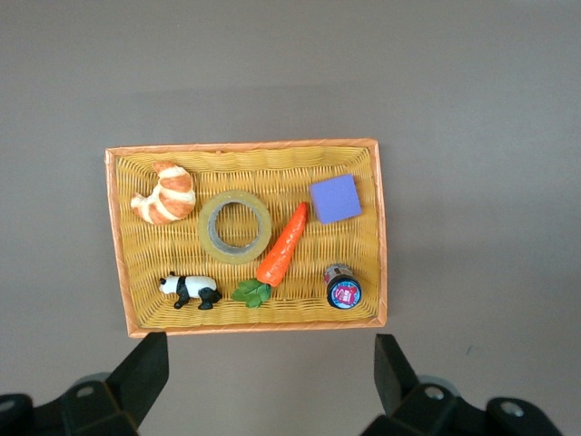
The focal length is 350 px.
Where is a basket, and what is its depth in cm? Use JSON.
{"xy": [277, 172], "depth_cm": 56.4}
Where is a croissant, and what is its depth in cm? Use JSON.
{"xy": [170, 202], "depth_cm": 51.5}
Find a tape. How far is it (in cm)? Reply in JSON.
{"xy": [231, 254], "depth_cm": 53.0}
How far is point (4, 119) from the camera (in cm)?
54.7
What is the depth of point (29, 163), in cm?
55.6
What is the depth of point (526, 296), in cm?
60.7
